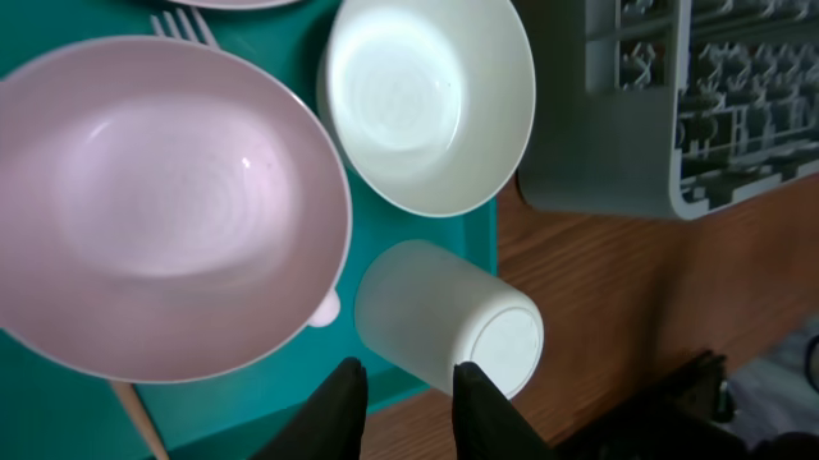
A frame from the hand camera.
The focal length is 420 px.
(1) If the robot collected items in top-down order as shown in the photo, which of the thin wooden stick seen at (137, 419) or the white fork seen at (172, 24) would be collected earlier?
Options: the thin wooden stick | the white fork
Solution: the white fork
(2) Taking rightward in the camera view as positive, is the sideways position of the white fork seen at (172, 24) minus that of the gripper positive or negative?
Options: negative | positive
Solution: negative
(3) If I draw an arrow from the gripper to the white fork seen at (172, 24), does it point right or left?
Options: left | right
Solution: left
